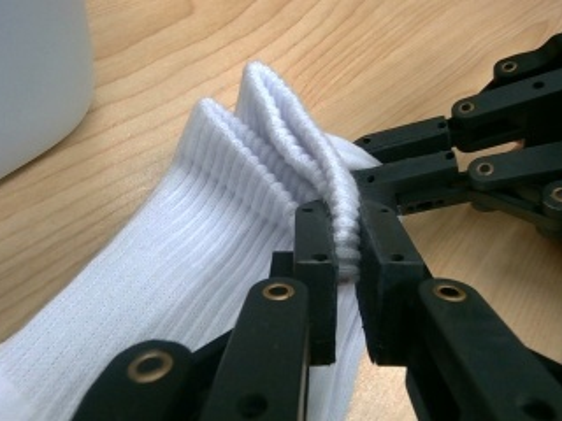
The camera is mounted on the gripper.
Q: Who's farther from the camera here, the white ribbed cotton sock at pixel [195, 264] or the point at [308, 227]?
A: The white ribbed cotton sock at pixel [195, 264] is farther.
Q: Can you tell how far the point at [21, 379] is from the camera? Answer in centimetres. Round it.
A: Its depth is about 13 cm.
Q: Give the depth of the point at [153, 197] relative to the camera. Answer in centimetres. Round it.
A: The point at [153, 197] sits about 19 cm away.
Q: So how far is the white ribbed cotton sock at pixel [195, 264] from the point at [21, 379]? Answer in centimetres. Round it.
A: Close to 7 cm.
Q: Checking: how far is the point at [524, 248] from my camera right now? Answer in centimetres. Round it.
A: Maybe 26 cm.
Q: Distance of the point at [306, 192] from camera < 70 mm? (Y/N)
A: N
